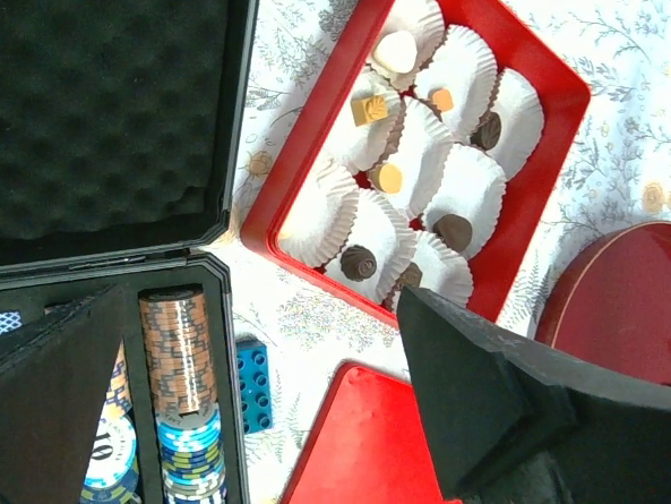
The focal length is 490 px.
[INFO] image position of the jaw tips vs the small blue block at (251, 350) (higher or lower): Higher.
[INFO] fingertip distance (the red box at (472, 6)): 339 mm.
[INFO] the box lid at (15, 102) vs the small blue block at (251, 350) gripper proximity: The box lid.
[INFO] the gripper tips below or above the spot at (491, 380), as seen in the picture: Above.
